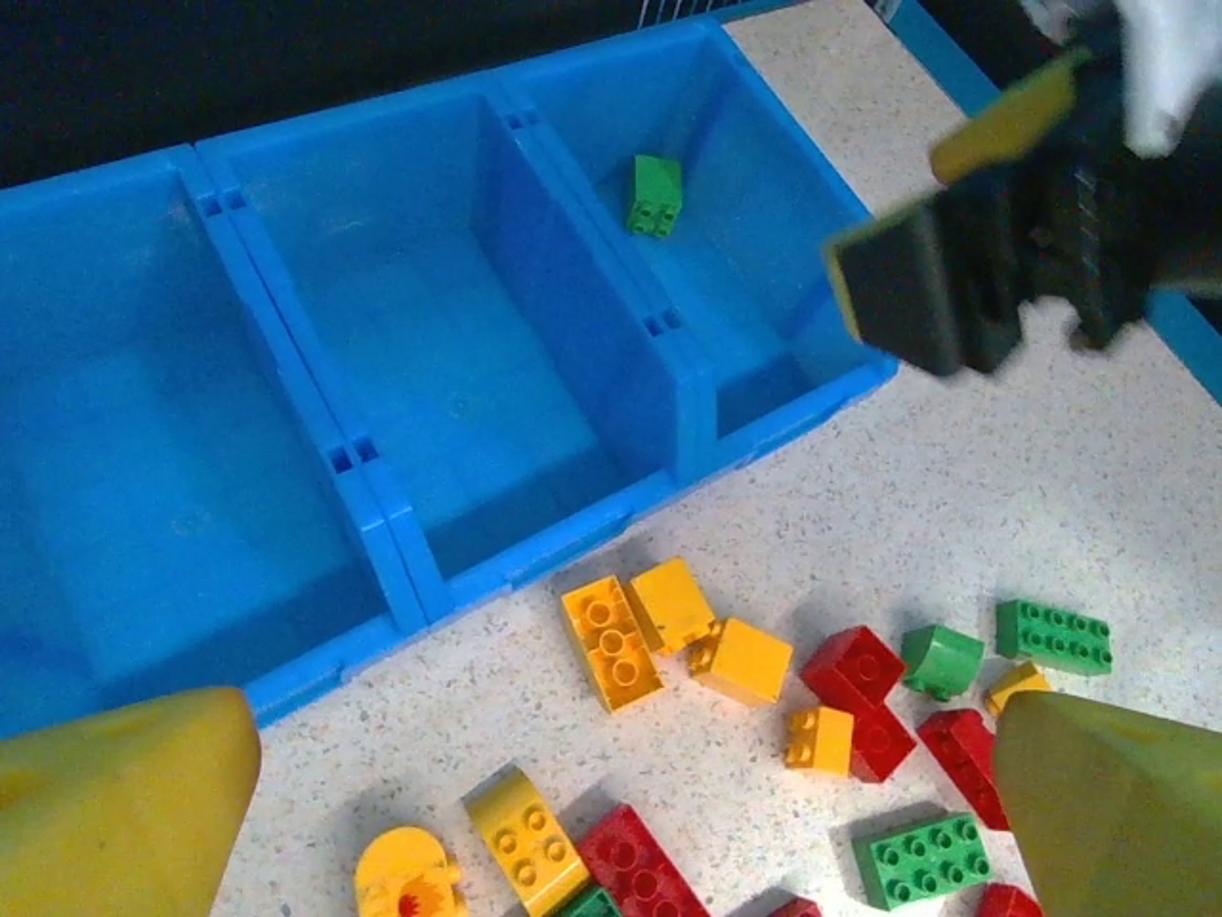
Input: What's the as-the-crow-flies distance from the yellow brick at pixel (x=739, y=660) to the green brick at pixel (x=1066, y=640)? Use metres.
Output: Looks like 0.213 m.
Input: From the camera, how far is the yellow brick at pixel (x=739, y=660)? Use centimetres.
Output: 38.2 cm from the camera.
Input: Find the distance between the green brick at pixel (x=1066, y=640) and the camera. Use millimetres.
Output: Estimated at 439 mm.
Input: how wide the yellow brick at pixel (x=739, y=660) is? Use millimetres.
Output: 45 mm wide.
